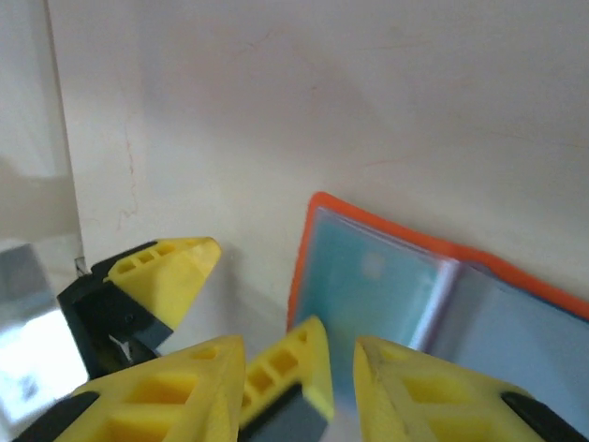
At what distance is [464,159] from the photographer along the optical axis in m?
0.132

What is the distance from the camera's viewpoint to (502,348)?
12.7 centimetres

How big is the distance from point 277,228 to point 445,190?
0.102 m

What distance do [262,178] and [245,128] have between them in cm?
3.1

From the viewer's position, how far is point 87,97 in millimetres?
396

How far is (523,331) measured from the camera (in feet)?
0.397

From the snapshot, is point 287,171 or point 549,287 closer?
point 549,287

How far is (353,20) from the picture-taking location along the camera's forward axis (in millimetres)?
153

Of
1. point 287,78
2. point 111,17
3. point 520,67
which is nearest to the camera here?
point 520,67

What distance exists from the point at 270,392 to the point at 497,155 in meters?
0.115

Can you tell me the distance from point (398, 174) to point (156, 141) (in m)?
0.219

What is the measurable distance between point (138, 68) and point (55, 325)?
0.250 meters

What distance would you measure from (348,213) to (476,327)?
7.1 cm

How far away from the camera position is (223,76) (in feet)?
0.727

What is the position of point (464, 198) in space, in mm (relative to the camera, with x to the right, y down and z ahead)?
(63, -8, 135)

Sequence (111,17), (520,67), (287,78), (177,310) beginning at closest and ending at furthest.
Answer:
(520,67) → (287,78) → (177,310) → (111,17)

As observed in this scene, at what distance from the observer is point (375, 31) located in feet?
0.483

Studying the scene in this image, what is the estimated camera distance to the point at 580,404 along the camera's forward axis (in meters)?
0.114

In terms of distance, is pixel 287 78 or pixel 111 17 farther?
pixel 111 17

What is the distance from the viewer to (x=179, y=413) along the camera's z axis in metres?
0.059

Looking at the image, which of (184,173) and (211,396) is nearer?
(211,396)

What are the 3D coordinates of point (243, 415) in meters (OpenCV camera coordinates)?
(-0.017, 0.067, 0.125)

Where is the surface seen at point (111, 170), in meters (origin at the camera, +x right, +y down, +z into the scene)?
(-0.193, -0.053, 0.387)
